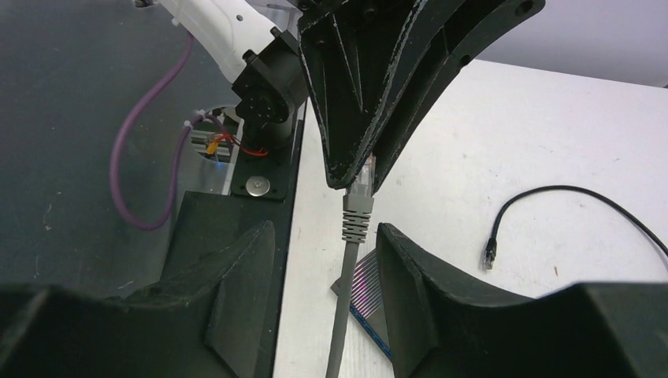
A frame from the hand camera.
[request] is the spot at pixel [24, 359] closer than 3 inches to the camera
(Y/N)
[reply] Y
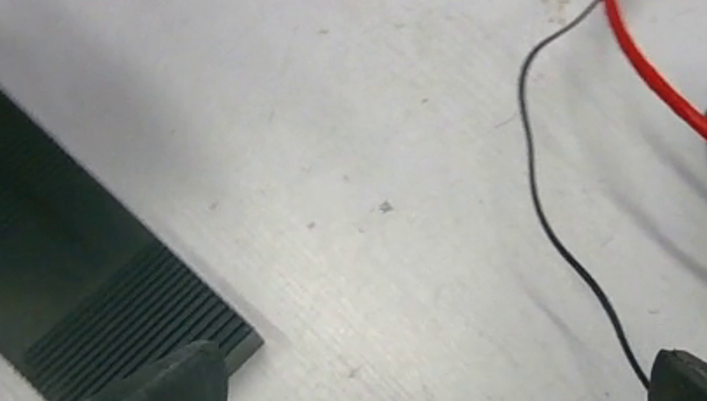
[request] is the spot at pixel [490, 211] closer than 16 inches to the camera
(Y/N)
[reply] Y
